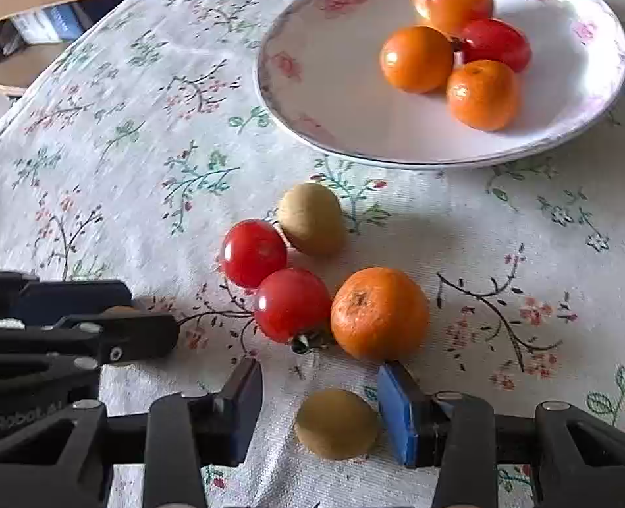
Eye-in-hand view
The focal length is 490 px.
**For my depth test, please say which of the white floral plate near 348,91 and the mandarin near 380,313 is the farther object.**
The white floral plate.

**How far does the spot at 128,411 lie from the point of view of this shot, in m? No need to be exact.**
0.18m.

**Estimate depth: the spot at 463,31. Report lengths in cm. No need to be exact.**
21cm.

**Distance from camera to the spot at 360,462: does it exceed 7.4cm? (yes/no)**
Yes.

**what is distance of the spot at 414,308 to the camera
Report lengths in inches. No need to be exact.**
6in.

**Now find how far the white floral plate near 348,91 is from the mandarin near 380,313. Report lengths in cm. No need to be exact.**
13cm.

